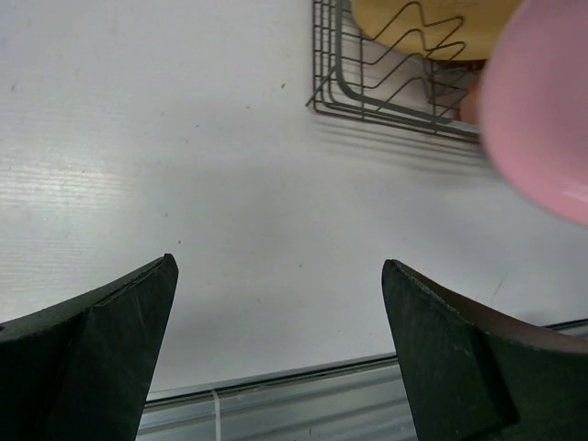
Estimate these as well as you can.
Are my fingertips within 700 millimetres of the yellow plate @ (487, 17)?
yes

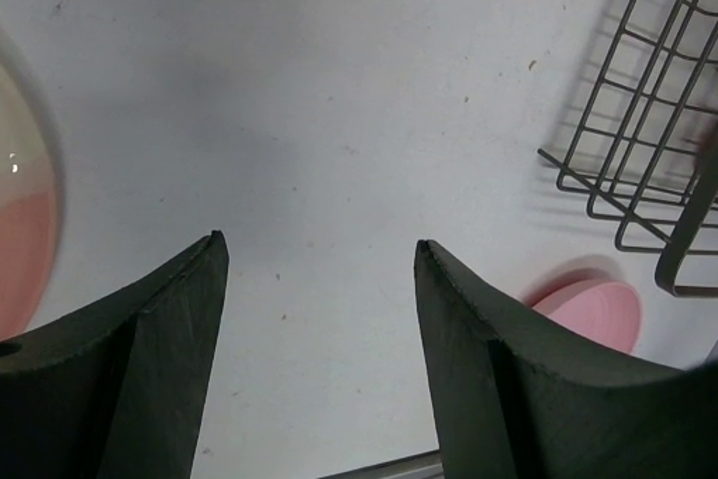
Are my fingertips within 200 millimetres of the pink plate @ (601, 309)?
no

